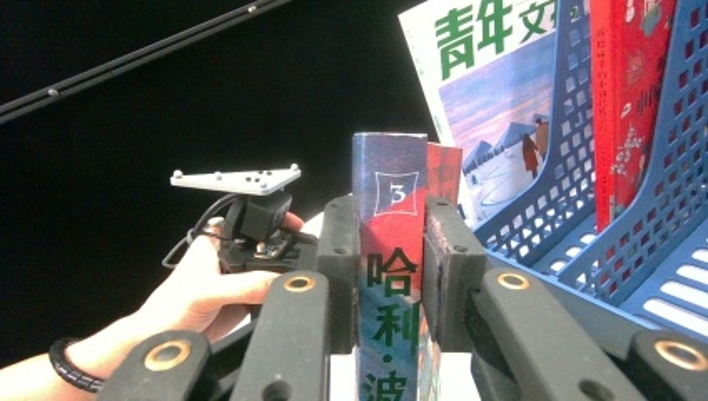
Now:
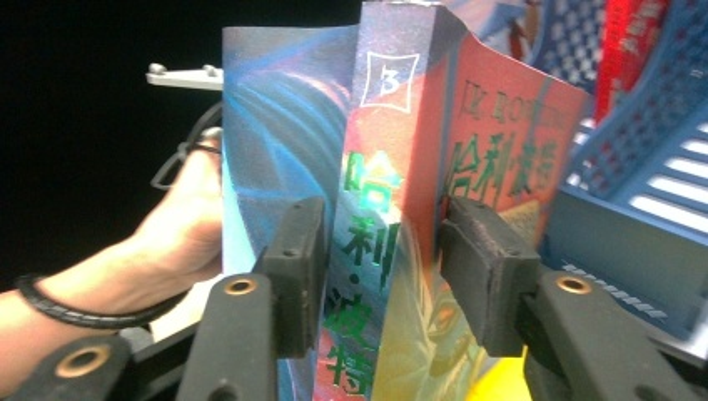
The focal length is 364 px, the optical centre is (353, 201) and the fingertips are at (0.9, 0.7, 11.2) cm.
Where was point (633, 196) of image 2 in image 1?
[648, 301]
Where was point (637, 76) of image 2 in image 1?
[634, 192]
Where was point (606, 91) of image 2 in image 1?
[606, 205]
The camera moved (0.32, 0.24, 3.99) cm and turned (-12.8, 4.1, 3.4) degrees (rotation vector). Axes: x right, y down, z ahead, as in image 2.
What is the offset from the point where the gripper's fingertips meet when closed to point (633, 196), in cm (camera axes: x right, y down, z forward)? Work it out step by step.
Match in image 1: (648, 301)
Lens distortion: small
With the camera's turn undone = (648, 301) rotated by (12.8, -4.1, -3.4) degrees = (602, 199)
Disparity in x = 602 - 633 = -31 px
Pixels from centre = 602 - 353 = 249 px
Depth = (focal length · move right - pixels from centre · move ahead) / disparity = (364 · 0.32 - 249 · 3.99) / (-31) = (116.48 - 993.51) / (-31) = -877.03 / (-31) = 28.3 cm
Right of the camera ≈ 22.0 cm
Down from the camera ≈ -0.4 cm
From the fingertips = (right, down, depth) - fingertips = (22.0, -0.4, 28.3) - (0.9, 0.7, 11.2) = (21.1, -1.1, 17.1) cm
Between the fingers? no
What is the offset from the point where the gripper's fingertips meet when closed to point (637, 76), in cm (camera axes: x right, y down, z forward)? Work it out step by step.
Match in image 1: (634, 192)
Lens distortion: small
With the camera's turn undone = (634, 192) rotated by (12.8, -4.1, -3.4) degrees = (600, 95)
Disparity in x = 600 - 637 = -37 px
Pixels from centre = 600 - 353 = 247 px
Depth = (focal length · move right - pixels from centre · move ahead) / disparity = (364 · 0.32 - 247 · 3.99) / (-37) = (116.48 - 985.53) / (-37) = -869.05 / (-37) = 23.5 cm
Right of the camera ≈ 18.5 cm
Down from the camera ≈ -8.2 cm
From the fingertips = (right, down, depth) - fingertips = (18.5, -8.2, 23.5) - (0.9, 0.7, 11.2) = (17.6, -8.9, 12.3) cm
Between the fingers? no
